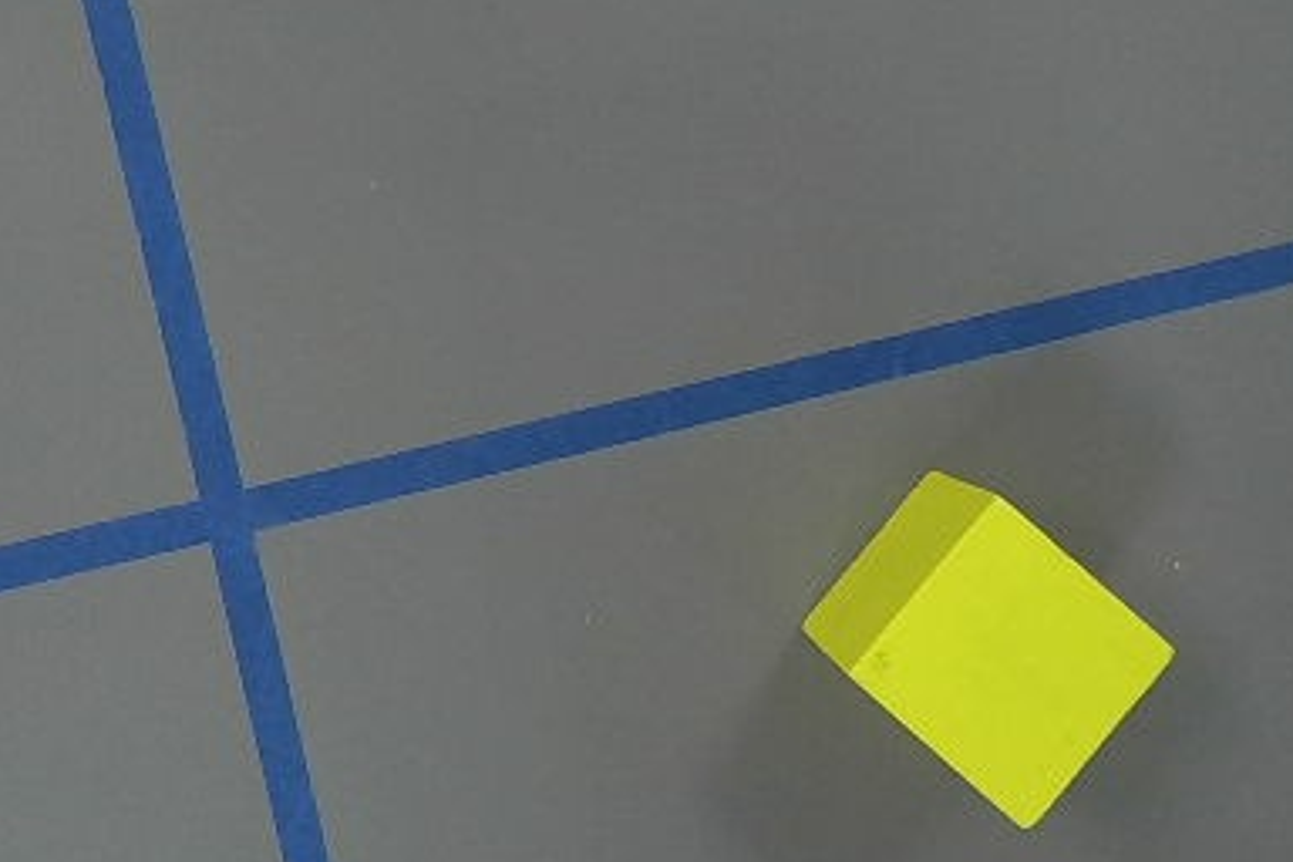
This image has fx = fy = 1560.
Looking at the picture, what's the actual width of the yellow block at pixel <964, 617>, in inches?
2.5

